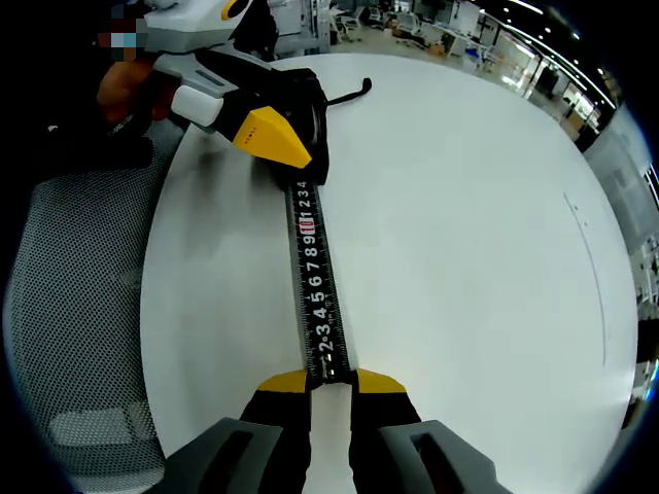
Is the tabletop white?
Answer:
Yes, the tabletop is white.
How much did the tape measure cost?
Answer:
The photo doesn't show what the tape measure cost, so I can't tell.
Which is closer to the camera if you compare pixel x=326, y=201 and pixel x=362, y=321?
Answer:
pixel x=362, y=321
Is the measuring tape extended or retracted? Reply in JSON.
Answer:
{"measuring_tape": "extended"}
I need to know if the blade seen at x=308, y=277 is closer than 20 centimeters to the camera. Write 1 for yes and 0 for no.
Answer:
1
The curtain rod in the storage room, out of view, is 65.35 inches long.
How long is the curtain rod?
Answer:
65.35 inches
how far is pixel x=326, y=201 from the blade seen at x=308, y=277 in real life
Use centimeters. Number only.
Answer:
7.1
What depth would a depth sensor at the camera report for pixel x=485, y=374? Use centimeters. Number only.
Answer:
12.2
